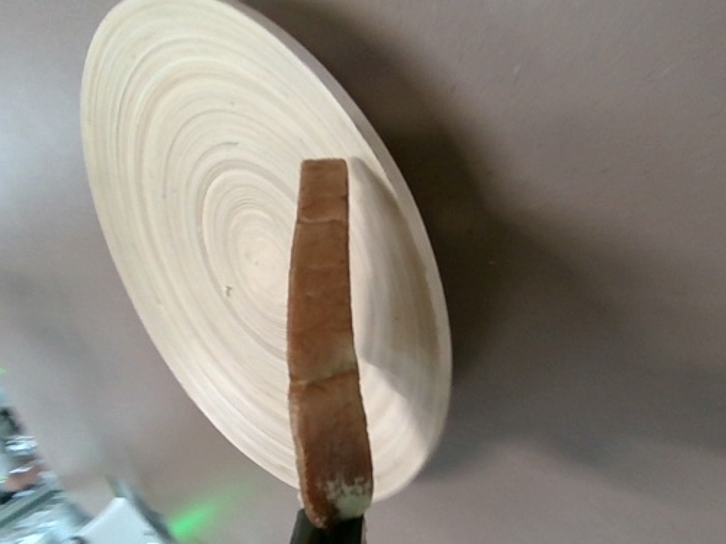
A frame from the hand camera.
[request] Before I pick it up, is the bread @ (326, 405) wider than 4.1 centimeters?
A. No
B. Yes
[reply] A
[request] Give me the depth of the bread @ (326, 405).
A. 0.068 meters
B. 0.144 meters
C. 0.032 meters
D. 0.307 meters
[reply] B
